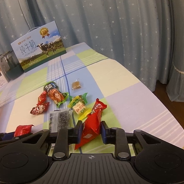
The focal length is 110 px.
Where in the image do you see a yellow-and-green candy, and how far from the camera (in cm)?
(79, 107), 21.2 cm

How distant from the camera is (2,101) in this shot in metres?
0.37

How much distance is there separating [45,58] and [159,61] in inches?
46.61

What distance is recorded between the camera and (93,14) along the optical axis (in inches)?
25.59

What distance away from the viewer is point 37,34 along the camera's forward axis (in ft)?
1.54

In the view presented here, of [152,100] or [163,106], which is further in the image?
[152,100]

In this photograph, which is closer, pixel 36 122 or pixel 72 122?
pixel 72 122

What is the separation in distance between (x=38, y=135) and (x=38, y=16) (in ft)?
2.83

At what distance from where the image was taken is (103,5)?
0.62 meters

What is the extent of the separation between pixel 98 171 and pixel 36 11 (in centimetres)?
91.0

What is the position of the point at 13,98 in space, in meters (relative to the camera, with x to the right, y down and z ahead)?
(-0.312, 0.022, 0.356)

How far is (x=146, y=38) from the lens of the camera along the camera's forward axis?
0.83 meters

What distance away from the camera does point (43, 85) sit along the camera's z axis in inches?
14.01

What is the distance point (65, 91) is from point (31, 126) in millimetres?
135

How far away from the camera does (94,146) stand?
159 mm

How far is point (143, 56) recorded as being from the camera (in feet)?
3.17

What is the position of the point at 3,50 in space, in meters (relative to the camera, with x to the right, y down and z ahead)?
(-0.686, -0.339, 0.598)
